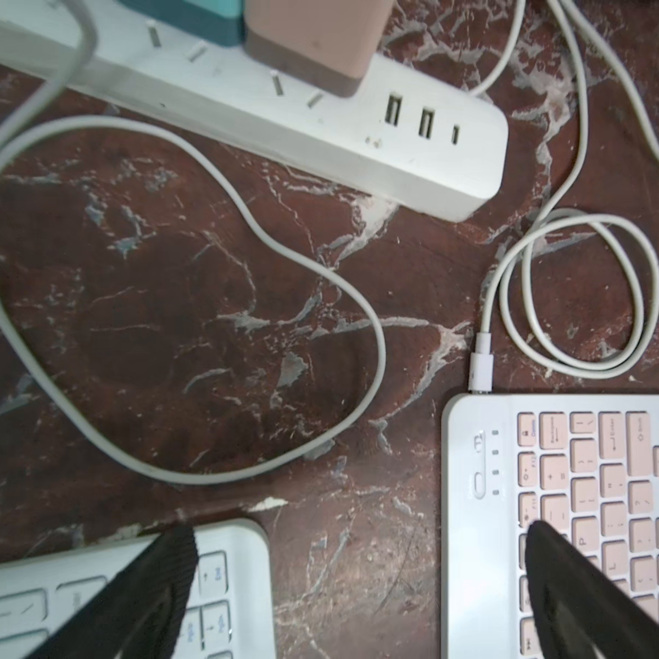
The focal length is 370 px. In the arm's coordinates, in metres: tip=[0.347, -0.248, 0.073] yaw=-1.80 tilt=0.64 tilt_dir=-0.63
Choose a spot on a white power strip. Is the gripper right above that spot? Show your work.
White power strip: pixel (411, 140)
Spot straight below the gripper: (317, 478)
Gap right in the picture ≈ 0.030 m
Gap up in the picture ≈ 0.123 m
Picture right, in the arm's axes = (cos(yaw), sin(yaw)) = (cos(-1.80), sin(-1.80)) = (-0.227, -0.974)
Picture up, in the arm's axes = (-sin(yaw), cos(yaw)) = (0.974, -0.227)
Move = gap right × picture right + gap up × picture up = 0.030 × (-0.227, -0.974) + 0.123 × (0.974, -0.227) = (0.113, -0.057) m
Goal = tip + move = (0.347, -0.248) + (0.113, -0.057) = (0.460, -0.305) m
Distance to move = √(0.113² + (-0.057)²) = 0.127 m
Lined up (within 0.02 m)? 0.127 ≥ 0.02, so no
